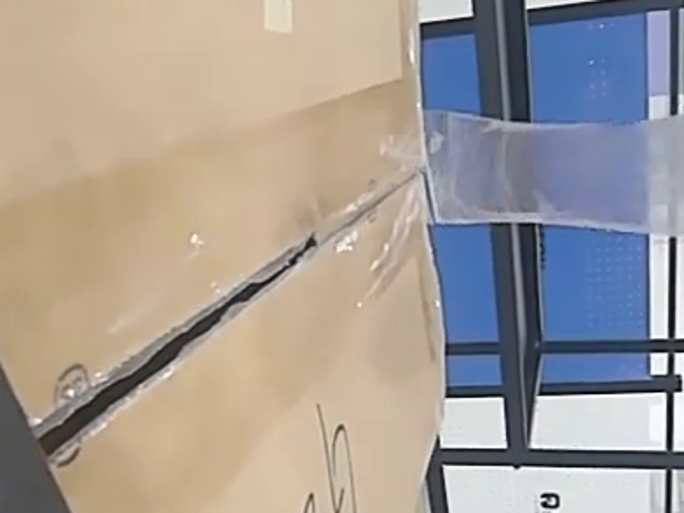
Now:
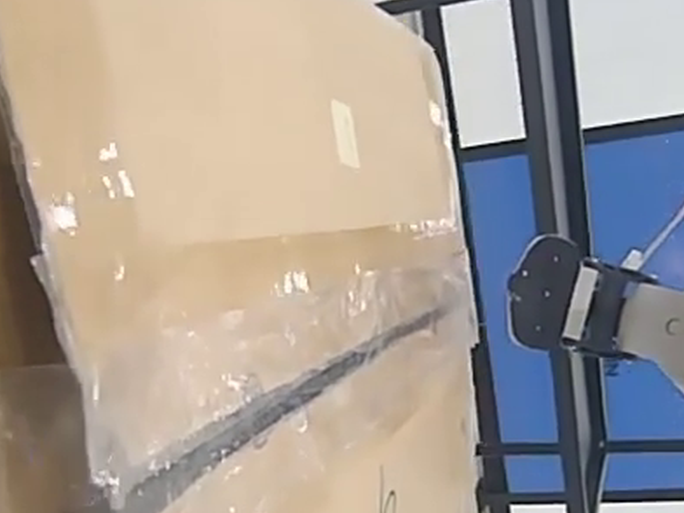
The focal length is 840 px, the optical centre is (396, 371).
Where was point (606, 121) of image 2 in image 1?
[549, 2]
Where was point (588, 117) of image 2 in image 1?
out of view
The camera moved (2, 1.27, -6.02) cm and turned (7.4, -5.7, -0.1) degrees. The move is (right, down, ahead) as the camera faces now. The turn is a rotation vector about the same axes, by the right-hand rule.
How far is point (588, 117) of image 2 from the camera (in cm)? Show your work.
In image 1: out of view, so can't triangulate
Estimated depth ≈ 296.4 cm
